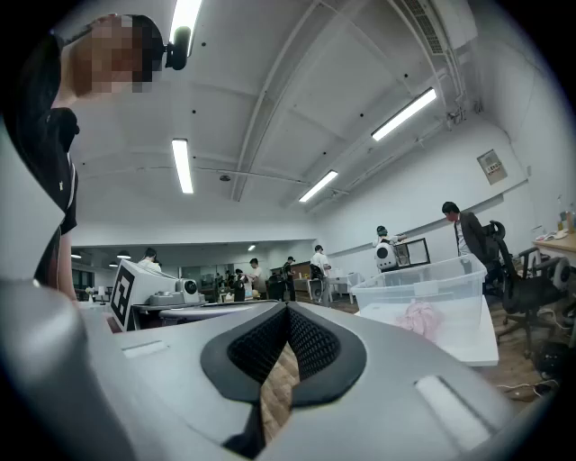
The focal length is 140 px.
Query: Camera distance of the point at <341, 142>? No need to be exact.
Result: About 227cm.
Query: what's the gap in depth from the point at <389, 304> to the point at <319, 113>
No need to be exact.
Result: About 123cm.
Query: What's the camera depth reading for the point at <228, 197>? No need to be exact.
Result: About 356cm.
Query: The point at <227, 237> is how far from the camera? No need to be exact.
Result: About 330cm.
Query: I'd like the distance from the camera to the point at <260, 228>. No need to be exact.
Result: About 381cm.
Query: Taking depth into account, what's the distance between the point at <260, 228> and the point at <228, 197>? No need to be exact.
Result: About 126cm.
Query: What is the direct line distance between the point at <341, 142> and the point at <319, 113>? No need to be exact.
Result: About 80cm.
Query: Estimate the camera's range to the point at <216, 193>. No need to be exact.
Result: About 333cm.
